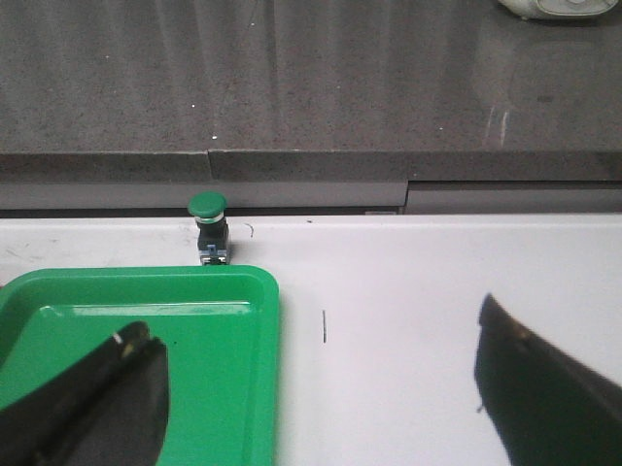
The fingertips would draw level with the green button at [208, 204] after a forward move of 36 cm.
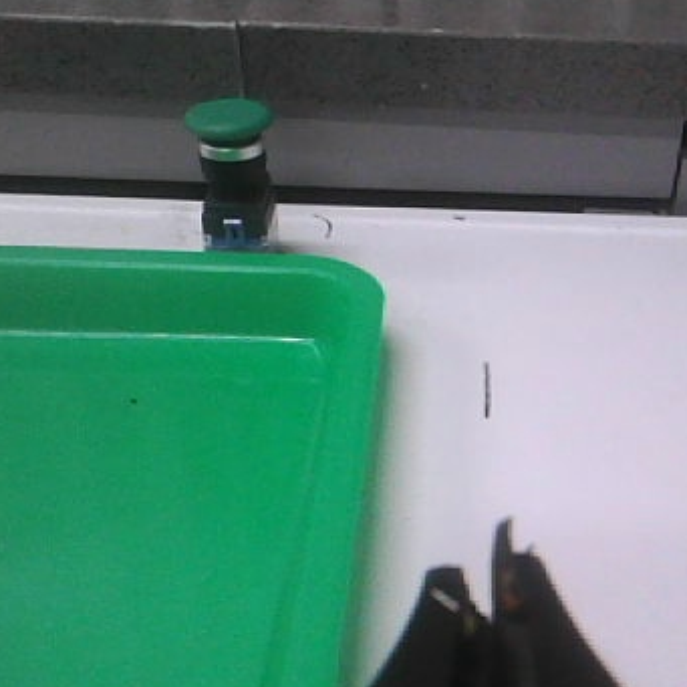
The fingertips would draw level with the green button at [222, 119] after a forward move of 34 cm.
